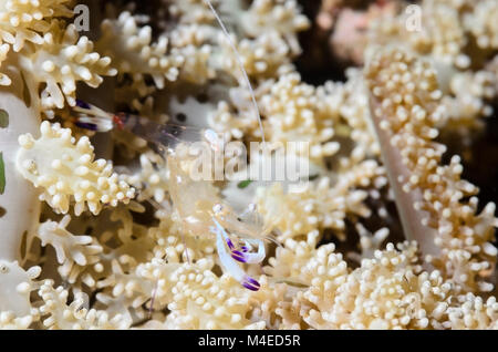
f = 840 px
the transparent shrimp at [192, 192] depth (from camera): 82 mm
lens-to-pixel [92, 76] distance: 76 mm
pixel [407, 180] observed depth: 87 mm
the transparent shrimp at [192, 192] → pixel [92, 76] length: 15 mm
pixel [269, 275] depth estimate: 81 mm
